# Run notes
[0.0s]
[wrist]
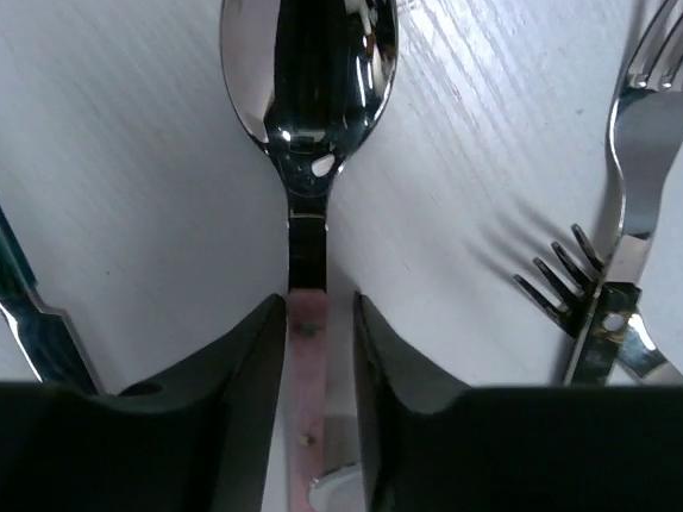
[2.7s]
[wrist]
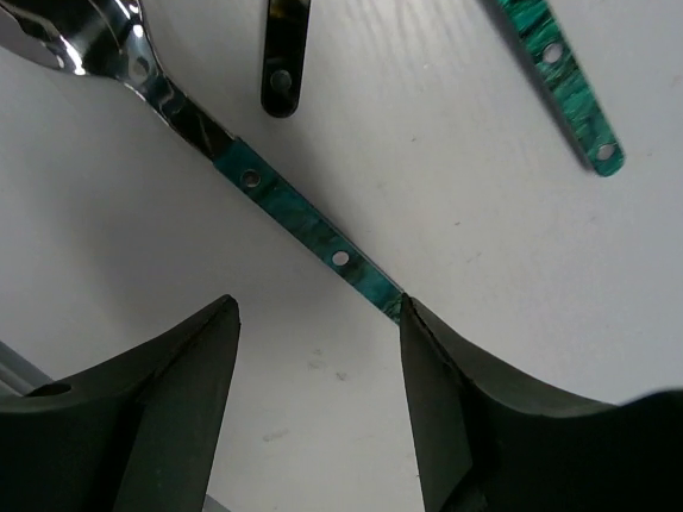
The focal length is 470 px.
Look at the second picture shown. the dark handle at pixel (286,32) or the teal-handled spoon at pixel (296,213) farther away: the teal-handled spoon
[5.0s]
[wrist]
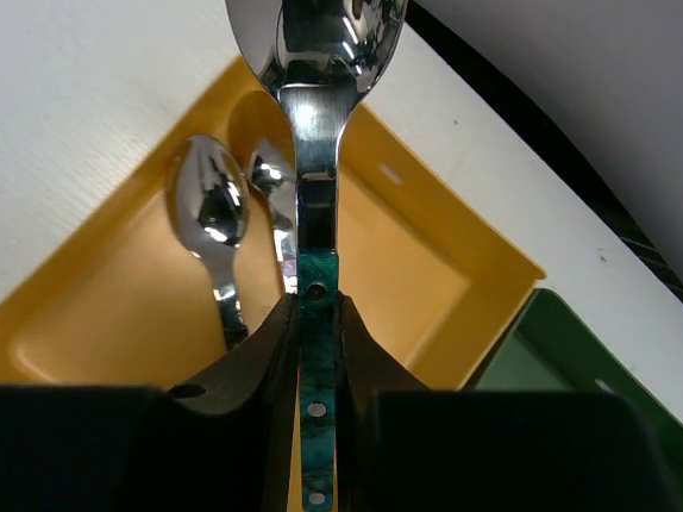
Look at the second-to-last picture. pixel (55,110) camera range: 147 millimeters
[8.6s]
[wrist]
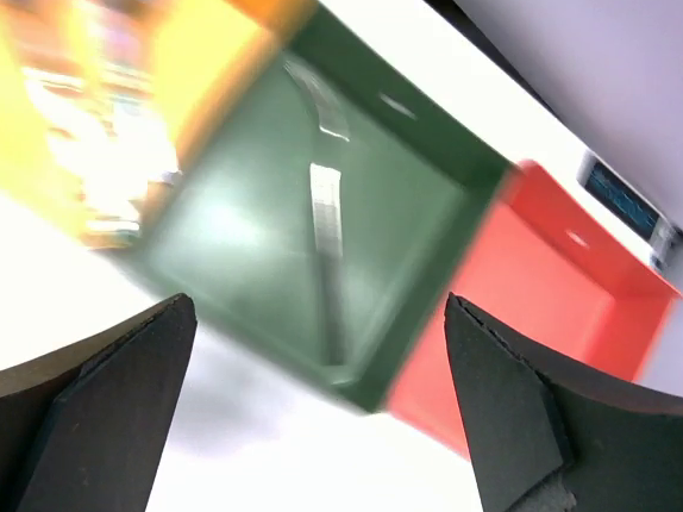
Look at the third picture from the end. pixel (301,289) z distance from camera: 196 millimeters
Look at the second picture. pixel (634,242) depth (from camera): 205 millimeters
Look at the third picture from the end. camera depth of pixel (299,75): 145 millimeters
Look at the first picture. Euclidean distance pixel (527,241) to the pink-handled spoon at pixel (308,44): 88 millimeters
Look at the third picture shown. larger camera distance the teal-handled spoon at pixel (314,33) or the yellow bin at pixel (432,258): the yellow bin
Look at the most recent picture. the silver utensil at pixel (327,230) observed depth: 352 millimeters
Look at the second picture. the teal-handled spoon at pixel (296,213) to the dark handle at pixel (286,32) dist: 61 millimeters
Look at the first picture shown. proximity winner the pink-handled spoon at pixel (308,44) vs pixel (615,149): the pink-handled spoon at pixel (308,44)
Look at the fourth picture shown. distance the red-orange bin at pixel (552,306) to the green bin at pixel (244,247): 279 millimeters
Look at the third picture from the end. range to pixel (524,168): 179 millimeters
